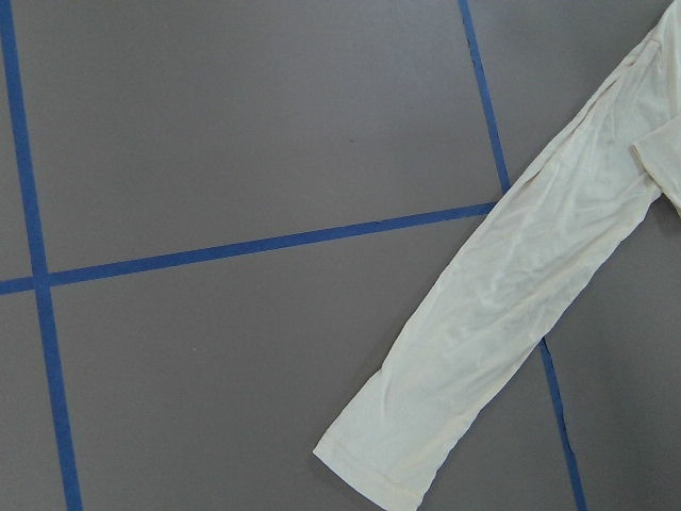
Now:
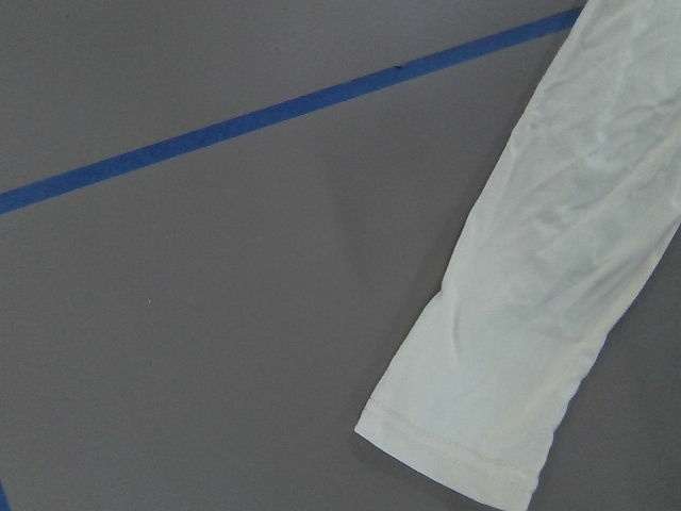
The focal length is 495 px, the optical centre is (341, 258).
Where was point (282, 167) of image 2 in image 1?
[293, 282]
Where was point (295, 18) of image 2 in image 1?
[309, 205]
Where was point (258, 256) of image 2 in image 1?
[274, 328]
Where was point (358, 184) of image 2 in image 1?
[332, 295]
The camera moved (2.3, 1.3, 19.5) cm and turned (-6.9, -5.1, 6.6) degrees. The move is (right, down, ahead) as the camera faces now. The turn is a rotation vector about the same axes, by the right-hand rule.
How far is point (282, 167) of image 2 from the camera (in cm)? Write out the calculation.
Same point in image 1: (293, 282)
Lens distortion: small
With the camera's turn undone = (293, 282) rotated by (6.9, 5.1, -6.6) degrees = (337, 225)
Shift in y = 225 - 167 = 58 px
Pixels from centre = 225 - 258 = -33 px
Depth = (focal length * move down - pixels from centre * move ahead) / shift = (495 * 1.3 - (-33) * 19.5) / 58 = (643.5 - (-643.5)) / 58 = 1287 / 58 = 22.2 cm
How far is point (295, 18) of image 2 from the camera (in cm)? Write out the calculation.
Same point in image 1: (309, 205)
Lens distortion: small
With the camera's turn undone = (309, 205) rotated by (6.9, 5.1, -6.6) degrees = (343, 145)
Shift in y = 145 - 18 = 127 px
Pixels from centre = 145 - 258 = -113 px
Depth = (focal length * move down - pixels from centre * move ahead) / shift = (495 * 1.3 - (-113) * 19.5) / 127 = (643.5 - (-2203.5)) / 127 = 2847 / 127 = 22.4 cm
